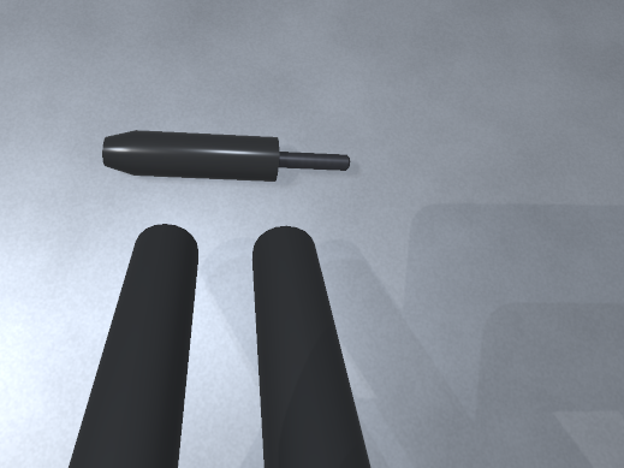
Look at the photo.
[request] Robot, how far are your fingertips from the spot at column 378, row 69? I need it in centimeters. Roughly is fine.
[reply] Roughly 7 centimeters.
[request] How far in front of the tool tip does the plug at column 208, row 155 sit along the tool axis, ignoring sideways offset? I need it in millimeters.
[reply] Roughly 25 millimeters ahead of the tips.
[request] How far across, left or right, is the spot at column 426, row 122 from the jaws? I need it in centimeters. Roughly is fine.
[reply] Approximately 5 centimeters to the right.
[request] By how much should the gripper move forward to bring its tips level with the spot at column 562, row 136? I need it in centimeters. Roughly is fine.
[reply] I'd say 4 centimeters.
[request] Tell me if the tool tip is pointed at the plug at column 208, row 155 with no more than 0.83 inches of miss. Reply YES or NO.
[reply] YES
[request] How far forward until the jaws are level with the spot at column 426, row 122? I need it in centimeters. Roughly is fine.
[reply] About 5 centimeters, forward only.
